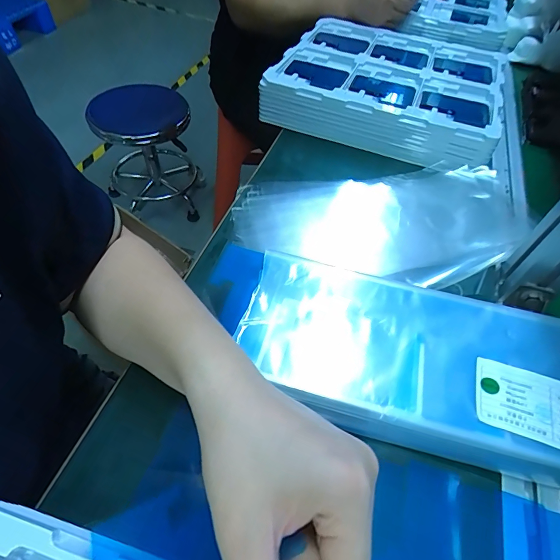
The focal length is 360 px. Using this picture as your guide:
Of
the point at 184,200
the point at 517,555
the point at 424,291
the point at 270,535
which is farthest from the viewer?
the point at 184,200

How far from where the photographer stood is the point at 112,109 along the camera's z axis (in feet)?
3.741

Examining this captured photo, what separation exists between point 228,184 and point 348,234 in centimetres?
100.4

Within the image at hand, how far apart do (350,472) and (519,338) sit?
212 millimetres

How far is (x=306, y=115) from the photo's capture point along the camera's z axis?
501mm

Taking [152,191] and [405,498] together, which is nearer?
[405,498]

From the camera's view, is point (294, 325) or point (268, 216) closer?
point (294, 325)

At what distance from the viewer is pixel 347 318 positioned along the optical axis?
11.49 inches

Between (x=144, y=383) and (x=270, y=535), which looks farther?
(x=144, y=383)

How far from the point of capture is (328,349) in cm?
27.5

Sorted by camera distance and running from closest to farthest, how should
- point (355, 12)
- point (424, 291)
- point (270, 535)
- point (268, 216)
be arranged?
point (270, 535) → point (424, 291) → point (268, 216) → point (355, 12)

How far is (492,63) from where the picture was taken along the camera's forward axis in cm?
56.0

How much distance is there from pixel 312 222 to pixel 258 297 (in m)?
0.153

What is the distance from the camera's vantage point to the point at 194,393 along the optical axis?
195 millimetres

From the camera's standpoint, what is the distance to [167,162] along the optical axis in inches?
56.16

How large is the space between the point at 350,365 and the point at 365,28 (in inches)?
24.37

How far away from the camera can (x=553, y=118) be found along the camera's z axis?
23.05 inches

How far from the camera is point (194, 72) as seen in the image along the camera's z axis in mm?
2134

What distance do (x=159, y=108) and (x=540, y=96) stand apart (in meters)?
1.097

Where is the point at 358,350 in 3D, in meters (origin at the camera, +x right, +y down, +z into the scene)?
(0.061, 0.055, 0.276)

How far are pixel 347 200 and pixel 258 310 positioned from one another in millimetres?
217

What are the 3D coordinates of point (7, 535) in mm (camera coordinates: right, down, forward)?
(-143, 134, 187)

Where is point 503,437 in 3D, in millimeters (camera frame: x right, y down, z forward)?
(151, 106, 241)
